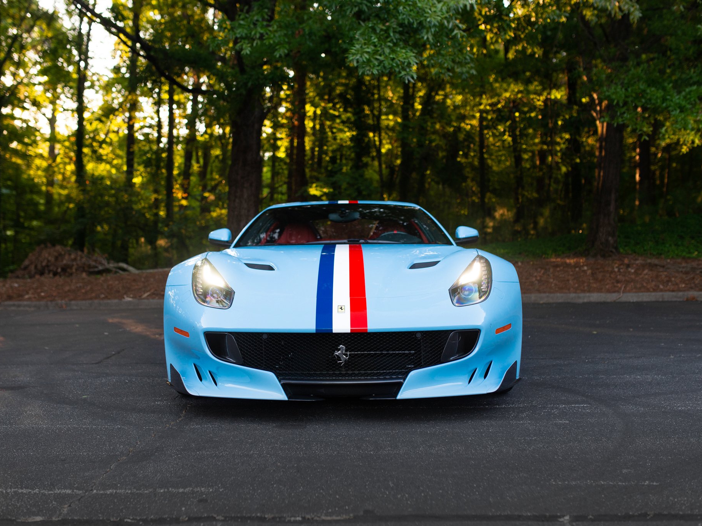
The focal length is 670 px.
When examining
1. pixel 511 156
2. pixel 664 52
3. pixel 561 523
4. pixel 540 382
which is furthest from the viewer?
pixel 511 156

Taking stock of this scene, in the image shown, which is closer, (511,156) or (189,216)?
(189,216)

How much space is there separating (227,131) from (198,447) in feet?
73.0

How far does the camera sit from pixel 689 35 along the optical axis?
512 inches

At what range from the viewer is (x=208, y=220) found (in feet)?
81.9

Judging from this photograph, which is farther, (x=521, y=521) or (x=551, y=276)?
(x=551, y=276)

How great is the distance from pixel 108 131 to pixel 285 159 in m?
8.34

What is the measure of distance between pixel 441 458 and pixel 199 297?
173 cm

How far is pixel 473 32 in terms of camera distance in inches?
481

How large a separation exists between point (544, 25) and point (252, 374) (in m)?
13.1

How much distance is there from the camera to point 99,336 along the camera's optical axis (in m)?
7.32

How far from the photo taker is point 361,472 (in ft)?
9.81

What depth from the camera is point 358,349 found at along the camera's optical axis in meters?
3.72

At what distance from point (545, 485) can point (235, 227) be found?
1030 cm

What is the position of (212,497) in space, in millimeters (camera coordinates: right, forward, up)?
(-561, 2699, -949)

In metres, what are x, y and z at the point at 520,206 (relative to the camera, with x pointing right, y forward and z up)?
(6.04, 24.01, 2.02)

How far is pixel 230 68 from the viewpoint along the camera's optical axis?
1161 centimetres

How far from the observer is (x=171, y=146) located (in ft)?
87.1

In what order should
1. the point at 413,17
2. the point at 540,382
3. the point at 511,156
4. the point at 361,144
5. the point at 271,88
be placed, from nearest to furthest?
the point at 540,382 → the point at 413,17 → the point at 271,88 → the point at 361,144 → the point at 511,156

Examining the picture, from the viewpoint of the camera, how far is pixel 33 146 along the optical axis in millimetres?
24989

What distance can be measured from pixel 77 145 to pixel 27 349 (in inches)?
819

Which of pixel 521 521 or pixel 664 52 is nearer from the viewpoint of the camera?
pixel 521 521

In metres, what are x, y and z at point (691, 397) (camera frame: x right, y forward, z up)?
(2.19, 4.34, -0.87)
